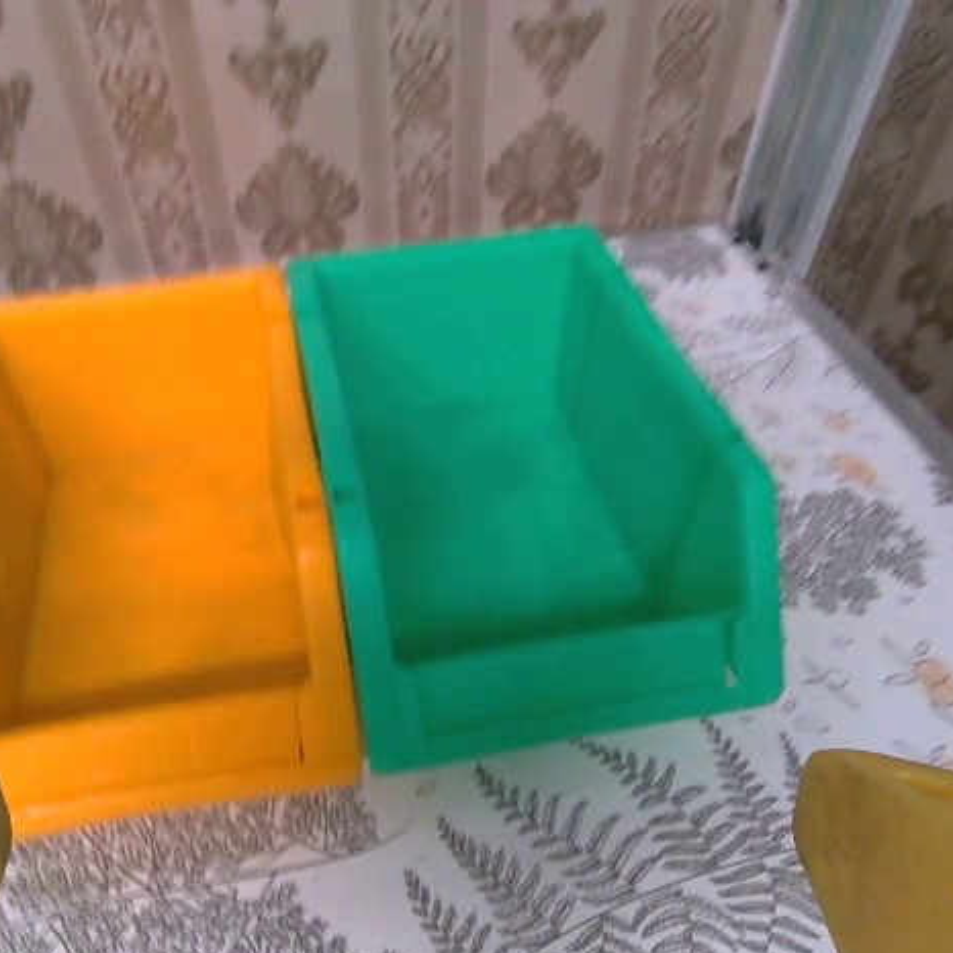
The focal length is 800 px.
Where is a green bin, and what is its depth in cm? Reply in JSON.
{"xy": [530, 471], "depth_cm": 32.7}
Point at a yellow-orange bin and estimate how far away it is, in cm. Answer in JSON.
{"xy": [123, 532], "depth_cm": 31.3}
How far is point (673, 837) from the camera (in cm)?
23.0
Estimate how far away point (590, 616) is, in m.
0.28
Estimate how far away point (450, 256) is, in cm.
30.2
